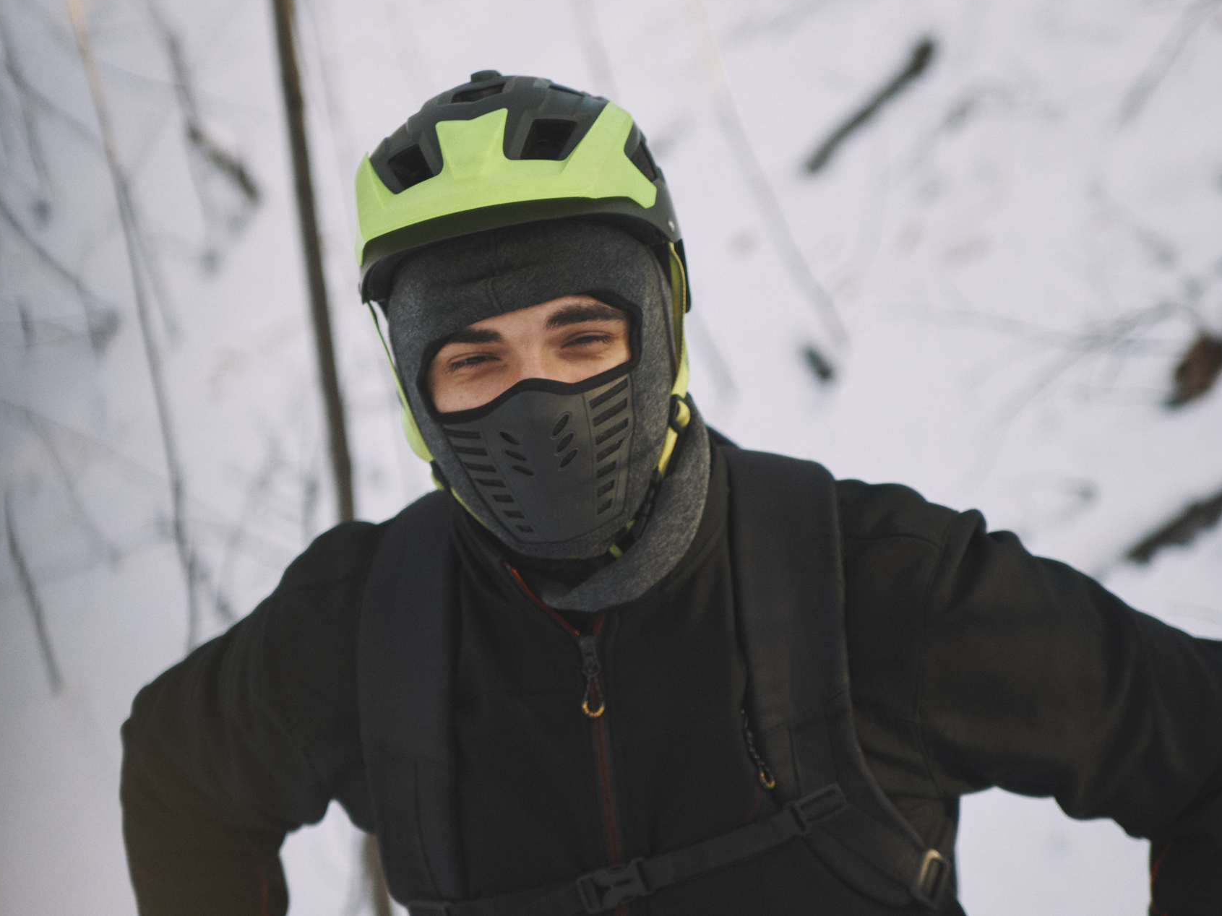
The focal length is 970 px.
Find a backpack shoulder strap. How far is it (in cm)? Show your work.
Pixel: (411, 701)
Endpoints: (411, 505), (414, 896)
Apparent span = √((414 - 411)² + (896 - 505)²) = 391 px
True span ≈ 26.9 cm
Depth = focal length · true span / apparent span = 970 · 26.9 / 391 = 66.7 cm
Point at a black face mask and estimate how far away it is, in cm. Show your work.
Pixel: (538, 404)
Endpoints: (509, 230), (579, 555)
Apparent span = √((579 - 509)² + (555 - 230)²) = 332 px
True span ≈ 22.4 cm
Depth = focal length · true span / apparent span = 970 · 22.4 / 332 = 65.4 cm
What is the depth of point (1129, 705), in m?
0.592
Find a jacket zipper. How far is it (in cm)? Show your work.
Pixel: (595, 716)
Endpoints: (511, 565), (624, 914)
Apparent span = √((624 - 511)² + (914 - 565)²) = 367 px
True span ≈ 24.1 cm
Depth = focal length · true span / apparent span = 970 · 24.1 / 367 = 63.7 cm
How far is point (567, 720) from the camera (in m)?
0.642
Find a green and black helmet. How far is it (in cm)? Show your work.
Pixel: (514, 184)
Endpoints: (367, 157), (678, 231)
Apparent span = √((678 - 367)² + (231 - 157)²) = 320 px
True span ≈ 22.8 cm
Depth = focal length · true span / apparent span = 970 · 22.8 / 320 = 69.1 cm
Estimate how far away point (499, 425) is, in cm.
62.5
